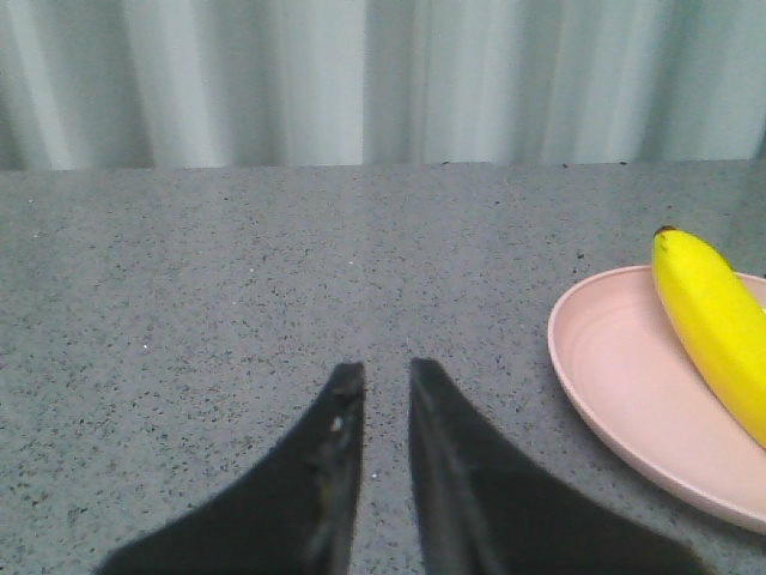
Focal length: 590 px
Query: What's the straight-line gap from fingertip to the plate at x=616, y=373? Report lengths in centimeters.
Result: roughly 25.3 cm
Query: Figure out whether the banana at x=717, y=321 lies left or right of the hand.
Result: right
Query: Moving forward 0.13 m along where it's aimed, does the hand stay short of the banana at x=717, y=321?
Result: yep
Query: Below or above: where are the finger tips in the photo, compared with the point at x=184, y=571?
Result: above
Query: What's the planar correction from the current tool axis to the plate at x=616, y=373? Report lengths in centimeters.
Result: right: 13.3 cm; down: 10.1 cm
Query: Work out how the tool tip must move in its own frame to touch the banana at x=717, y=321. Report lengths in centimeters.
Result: right: 17.6 cm; down: 6.5 cm; forward: 17.9 cm
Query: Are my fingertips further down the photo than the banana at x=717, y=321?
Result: yep
